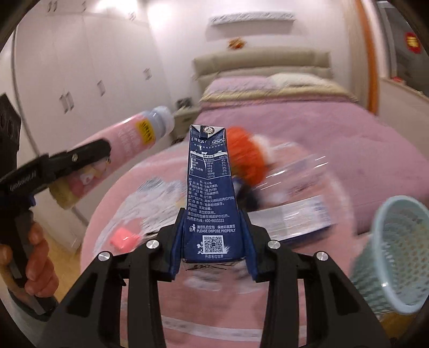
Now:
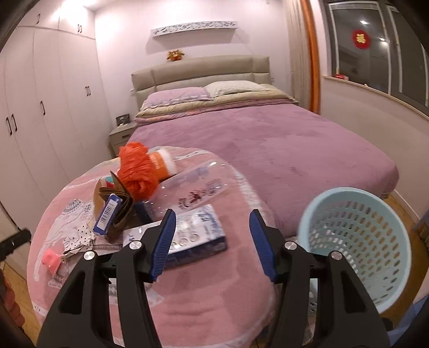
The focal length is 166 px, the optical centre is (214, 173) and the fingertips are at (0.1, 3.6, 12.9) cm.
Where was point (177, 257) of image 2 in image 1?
[295, 240]
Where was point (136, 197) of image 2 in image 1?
[244, 182]
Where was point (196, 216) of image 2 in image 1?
[309, 204]
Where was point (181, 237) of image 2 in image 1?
[298, 223]
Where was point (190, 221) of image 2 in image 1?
[304, 208]
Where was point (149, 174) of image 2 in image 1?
[258, 161]
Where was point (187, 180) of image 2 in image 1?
[291, 169]
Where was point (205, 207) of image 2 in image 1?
[316, 197]
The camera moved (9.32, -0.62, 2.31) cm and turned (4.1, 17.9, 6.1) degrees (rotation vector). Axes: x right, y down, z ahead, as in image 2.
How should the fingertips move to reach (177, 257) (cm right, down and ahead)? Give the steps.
Same point in image 1: (295, 240)
Lens distortion: too large to triangulate
Estimated depth ~ 17.4 cm
Right of the camera ~ -4.3 cm
Down from the camera ~ 9.8 cm
Offset = (right, down, depth) - fingertips = (-4.3, 9.8, 17.4) - (0.1, 3.6, 12.9) = (-4.4, 6.2, 4.5) cm
Between the fingers? no
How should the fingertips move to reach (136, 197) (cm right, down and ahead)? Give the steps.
Same point in image 1: (244, 182)
Lens distortion: too large to triangulate
Estimated depth ~ 25.1 cm
Right of the camera ~ -12.8 cm
Down from the camera ~ 3.9 cm
Offset = (right, down, depth) - fingertips = (-12.8, 3.9, 25.1) - (0.1, 3.6, 12.9) = (-12.9, 0.3, 12.2) cm
Between the fingers? no
